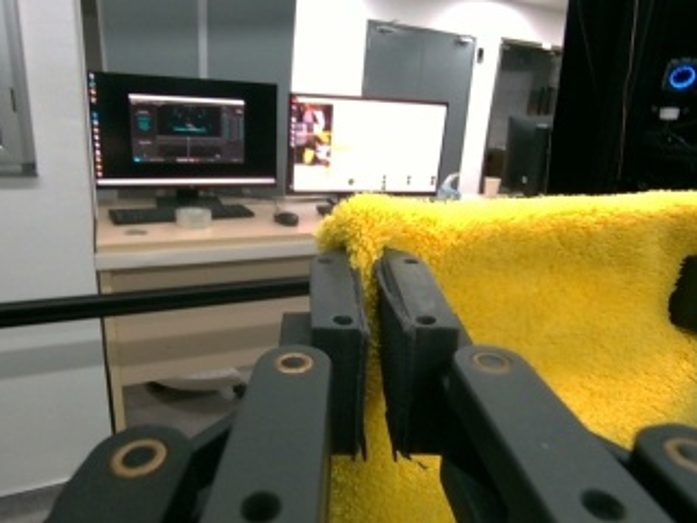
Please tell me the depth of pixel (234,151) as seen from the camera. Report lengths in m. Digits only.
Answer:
1.62
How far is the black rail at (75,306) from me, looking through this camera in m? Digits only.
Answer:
0.85
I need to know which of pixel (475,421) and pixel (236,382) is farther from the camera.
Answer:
pixel (236,382)
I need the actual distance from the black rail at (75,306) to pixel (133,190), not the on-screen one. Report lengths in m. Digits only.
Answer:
0.75
